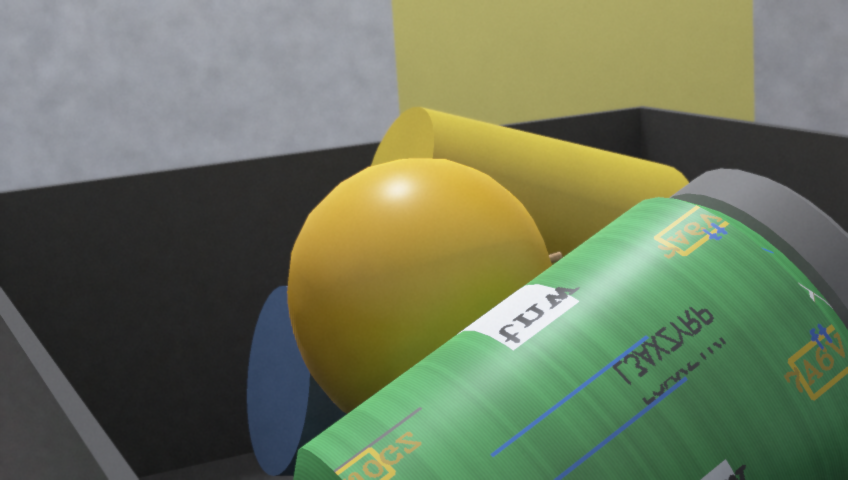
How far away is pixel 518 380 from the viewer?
279mm

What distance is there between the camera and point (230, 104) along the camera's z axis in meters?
2.95

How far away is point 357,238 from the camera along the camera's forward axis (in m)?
0.35

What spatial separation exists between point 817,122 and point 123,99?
1.50 meters

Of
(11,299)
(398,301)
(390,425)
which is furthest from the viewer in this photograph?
(11,299)

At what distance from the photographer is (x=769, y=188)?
0.31 metres

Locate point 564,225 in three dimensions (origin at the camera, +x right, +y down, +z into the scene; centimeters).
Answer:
(4.6, -0.5, 44.3)

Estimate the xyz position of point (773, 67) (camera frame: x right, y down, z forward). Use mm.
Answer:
(737, -364, 2858)

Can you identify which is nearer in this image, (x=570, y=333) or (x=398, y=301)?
(x=570, y=333)

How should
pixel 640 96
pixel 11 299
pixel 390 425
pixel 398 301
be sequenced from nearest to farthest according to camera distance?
pixel 390 425
pixel 398 301
pixel 11 299
pixel 640 96

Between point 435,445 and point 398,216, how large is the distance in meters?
0.10

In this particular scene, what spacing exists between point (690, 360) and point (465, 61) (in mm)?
1222

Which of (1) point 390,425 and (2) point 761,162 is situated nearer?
(1) point 390,425

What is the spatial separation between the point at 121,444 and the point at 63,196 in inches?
3.87

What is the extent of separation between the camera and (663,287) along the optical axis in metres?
0.29

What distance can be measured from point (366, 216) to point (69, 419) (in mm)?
135

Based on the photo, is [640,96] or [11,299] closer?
[11,299]

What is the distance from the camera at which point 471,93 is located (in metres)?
1.49

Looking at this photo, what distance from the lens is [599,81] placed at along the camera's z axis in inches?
57.92

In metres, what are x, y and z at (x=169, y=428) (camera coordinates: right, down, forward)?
(-0.098, 0.073, 0.524)

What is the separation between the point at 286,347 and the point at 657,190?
0.14 meters

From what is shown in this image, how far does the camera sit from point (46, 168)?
3.00 m

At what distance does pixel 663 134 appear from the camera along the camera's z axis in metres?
0.58
